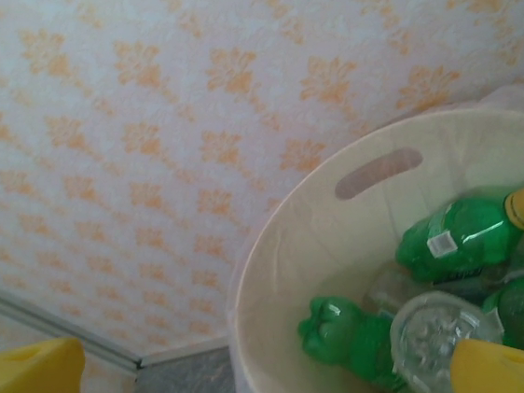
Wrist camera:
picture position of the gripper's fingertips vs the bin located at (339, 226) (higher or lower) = lower
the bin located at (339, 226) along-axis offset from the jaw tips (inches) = 11
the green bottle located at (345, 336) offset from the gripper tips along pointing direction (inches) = 7
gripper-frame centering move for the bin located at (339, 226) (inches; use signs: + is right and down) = [3, 4]
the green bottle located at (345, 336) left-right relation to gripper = right
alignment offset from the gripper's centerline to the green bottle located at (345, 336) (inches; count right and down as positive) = [3, 6]
